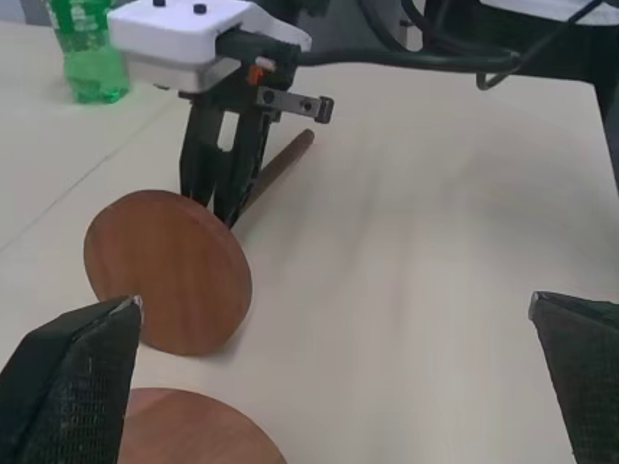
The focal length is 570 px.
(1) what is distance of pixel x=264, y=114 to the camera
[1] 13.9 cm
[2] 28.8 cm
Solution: 2
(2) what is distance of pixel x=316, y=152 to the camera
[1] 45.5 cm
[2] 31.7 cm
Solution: 1
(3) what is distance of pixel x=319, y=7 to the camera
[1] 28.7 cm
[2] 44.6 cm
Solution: 1
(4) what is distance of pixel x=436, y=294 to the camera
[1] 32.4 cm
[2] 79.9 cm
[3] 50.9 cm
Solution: 1
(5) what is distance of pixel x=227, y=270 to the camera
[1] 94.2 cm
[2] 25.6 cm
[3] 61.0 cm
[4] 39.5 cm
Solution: 2
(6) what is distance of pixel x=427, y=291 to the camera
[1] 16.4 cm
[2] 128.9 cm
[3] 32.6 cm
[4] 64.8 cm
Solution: 3
